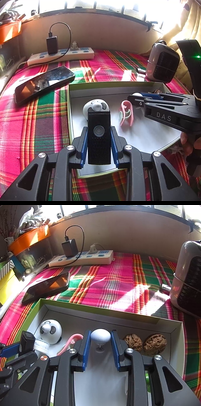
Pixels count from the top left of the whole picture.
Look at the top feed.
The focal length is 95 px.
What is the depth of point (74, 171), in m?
0.106
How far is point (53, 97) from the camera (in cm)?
18.5
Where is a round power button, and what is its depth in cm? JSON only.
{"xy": [99, 131], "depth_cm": 10.7}
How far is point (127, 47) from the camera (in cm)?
44.6
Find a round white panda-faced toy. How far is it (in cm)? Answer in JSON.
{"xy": [95, 105], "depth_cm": 15.0}
